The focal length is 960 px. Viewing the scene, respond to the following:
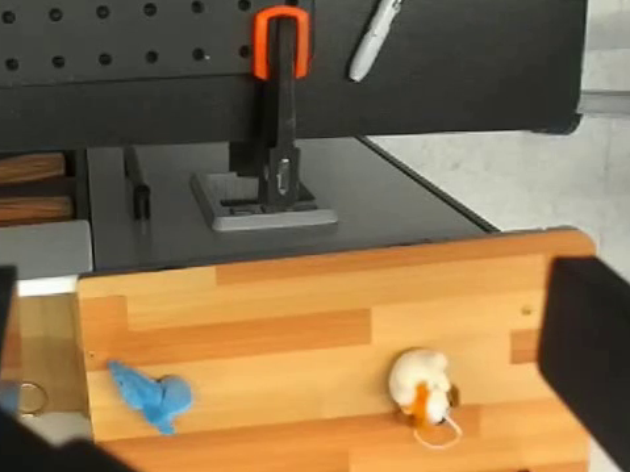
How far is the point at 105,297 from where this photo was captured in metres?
0.73

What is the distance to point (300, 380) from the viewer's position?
78.1 cm

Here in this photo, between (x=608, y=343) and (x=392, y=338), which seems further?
(x=392, y=338)

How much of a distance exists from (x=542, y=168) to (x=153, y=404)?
0.86m

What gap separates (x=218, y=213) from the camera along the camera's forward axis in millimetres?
901

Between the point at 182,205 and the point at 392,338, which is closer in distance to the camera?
the point at 392,338

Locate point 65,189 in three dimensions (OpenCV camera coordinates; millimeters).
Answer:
(-286, -52, 1078)

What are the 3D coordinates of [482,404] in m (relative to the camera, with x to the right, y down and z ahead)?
(0.129, 0.134, 0.819)

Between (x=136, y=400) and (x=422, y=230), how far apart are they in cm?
28.9

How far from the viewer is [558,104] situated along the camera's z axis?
2.026 ft

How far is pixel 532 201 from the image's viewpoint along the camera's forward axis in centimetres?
145.1

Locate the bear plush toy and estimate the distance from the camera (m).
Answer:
(418, 385), 0.791 m

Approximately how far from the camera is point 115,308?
28.79 inches

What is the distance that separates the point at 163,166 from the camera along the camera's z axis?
113.5 centimetres

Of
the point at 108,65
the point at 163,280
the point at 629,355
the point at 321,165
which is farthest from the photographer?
the point at 321,165

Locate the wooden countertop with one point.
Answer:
(246,289)

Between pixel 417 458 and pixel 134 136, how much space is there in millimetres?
398

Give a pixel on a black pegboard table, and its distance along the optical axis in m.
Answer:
[24, 21], 0.526 m

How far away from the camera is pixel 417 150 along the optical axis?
1.39 metres

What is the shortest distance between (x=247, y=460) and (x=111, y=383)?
131mm
